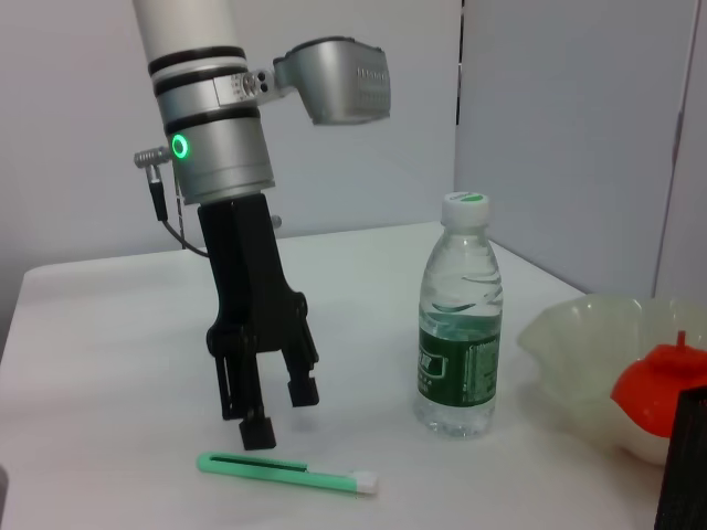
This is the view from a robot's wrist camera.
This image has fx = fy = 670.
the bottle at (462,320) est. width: 6 centimetres
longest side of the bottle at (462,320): 18 centimetres
